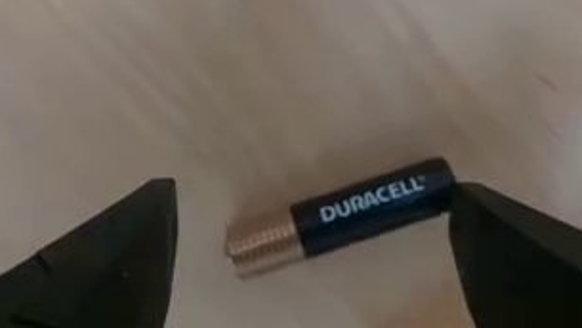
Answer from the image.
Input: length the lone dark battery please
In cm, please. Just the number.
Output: 4.4
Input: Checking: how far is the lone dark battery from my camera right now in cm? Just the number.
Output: 11.2
